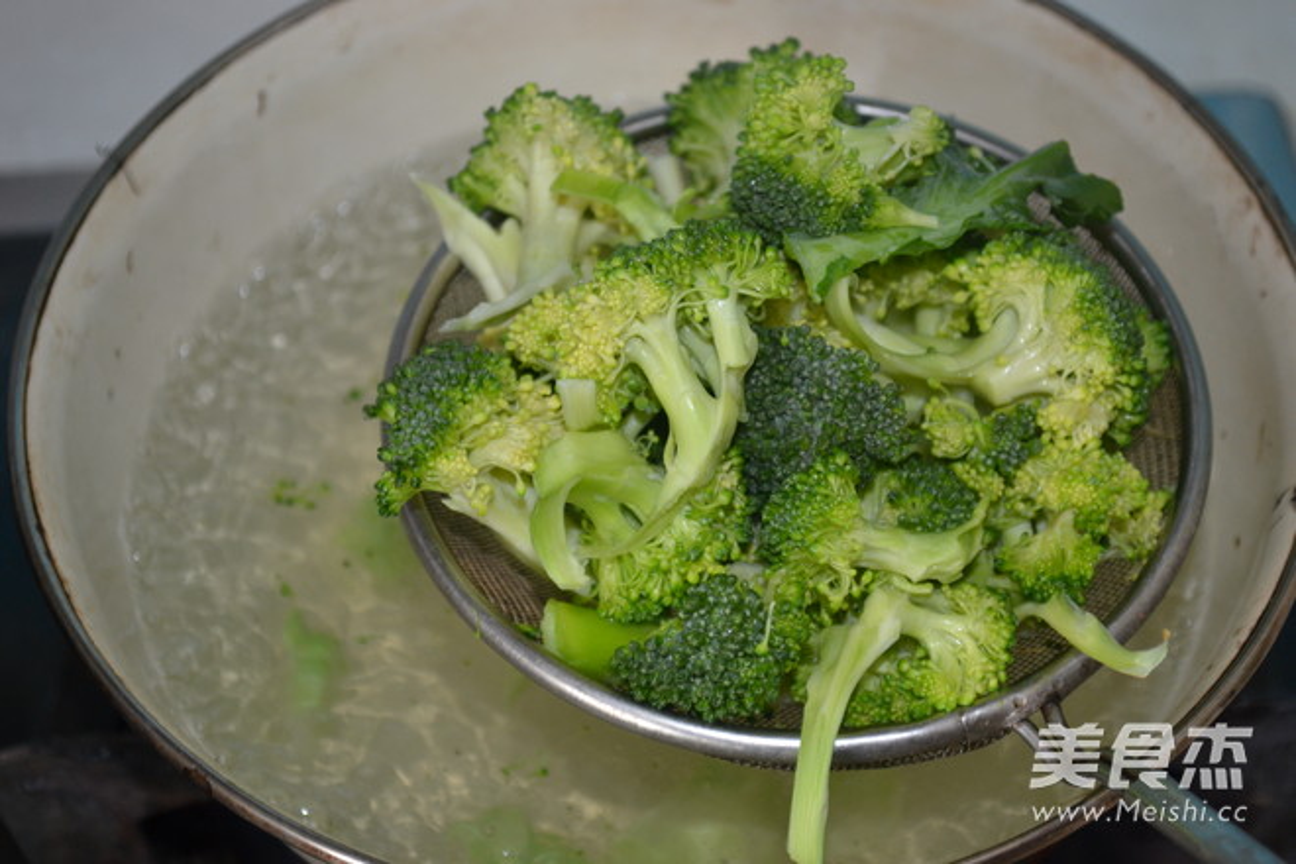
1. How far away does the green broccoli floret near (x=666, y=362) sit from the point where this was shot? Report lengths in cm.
46.3 centimetres.
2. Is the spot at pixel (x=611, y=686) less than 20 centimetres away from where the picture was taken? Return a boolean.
False
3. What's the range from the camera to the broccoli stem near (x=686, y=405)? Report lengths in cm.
46.0 centimetres.
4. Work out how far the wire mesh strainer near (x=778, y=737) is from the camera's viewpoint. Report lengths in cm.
46.5 centimetres.
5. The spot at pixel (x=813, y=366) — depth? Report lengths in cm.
46.4 centimetres.
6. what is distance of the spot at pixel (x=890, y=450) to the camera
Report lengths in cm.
47.2 centimetres.
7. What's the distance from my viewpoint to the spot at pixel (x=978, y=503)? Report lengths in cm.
47.4 centimetres.
